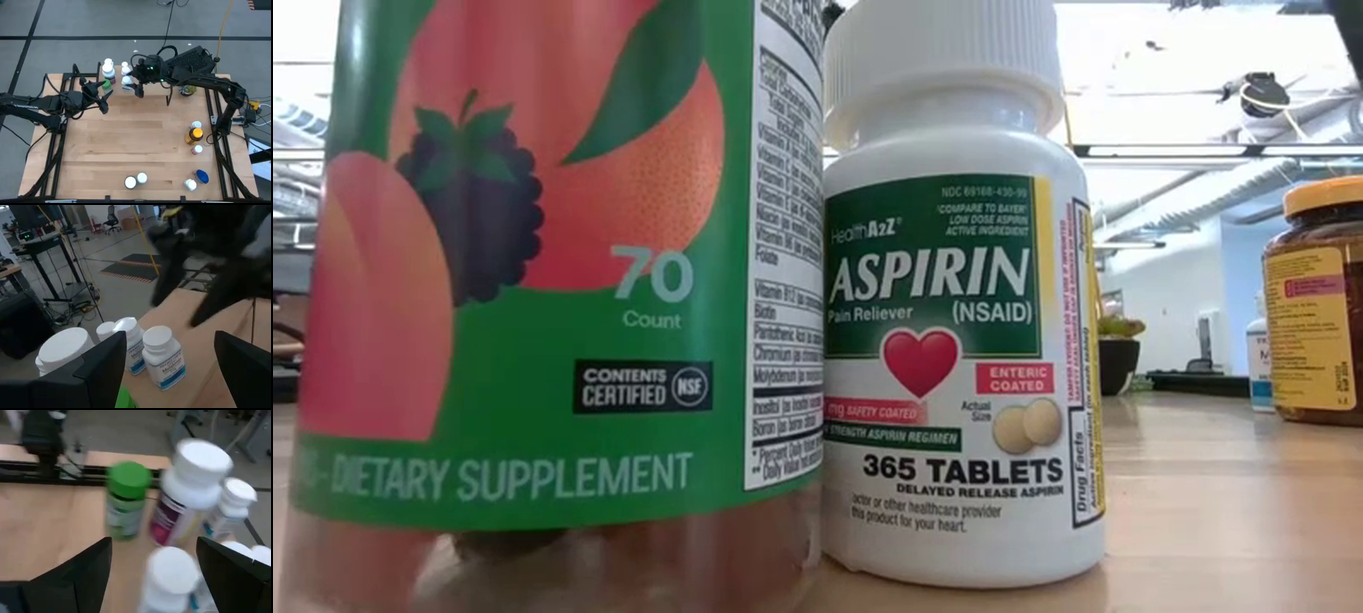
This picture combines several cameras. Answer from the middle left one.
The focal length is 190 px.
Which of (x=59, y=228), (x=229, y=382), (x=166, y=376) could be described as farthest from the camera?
(x=59, y=228)

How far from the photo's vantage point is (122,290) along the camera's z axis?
3.01 m

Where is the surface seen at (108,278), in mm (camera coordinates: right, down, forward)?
(-473, -506, 3550)

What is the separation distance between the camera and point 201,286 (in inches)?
96.40

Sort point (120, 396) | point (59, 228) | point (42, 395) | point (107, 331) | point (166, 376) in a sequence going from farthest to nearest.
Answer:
1. point (59, 228)
2. point (107, 331)
3. point (166, 376)
4. point (120, 396)
5. point (42, 395)

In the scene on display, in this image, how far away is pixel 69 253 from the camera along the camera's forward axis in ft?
11.74

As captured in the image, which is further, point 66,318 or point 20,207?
point 66,318

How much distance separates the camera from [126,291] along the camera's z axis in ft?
9.62

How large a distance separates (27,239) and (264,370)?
300.5 cm

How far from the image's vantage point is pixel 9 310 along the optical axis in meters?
2.09

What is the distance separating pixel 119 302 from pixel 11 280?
1.31 m

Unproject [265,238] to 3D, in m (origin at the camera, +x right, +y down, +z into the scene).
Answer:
(2.304, -1.203, 3.179)

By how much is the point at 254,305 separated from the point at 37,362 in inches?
15.61

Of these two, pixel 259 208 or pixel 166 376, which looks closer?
pixel 259 208

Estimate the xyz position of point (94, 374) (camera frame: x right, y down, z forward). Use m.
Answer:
(-0.014, 0.023, 0.066)

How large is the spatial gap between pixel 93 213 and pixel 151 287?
4.46 m

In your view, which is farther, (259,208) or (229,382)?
(259,208)

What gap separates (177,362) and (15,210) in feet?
8.98

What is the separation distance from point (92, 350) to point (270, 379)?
6.7 cm

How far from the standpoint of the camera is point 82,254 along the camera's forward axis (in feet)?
16.21

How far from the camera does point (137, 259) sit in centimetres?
401.8

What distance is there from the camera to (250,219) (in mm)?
183

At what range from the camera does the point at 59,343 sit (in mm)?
208
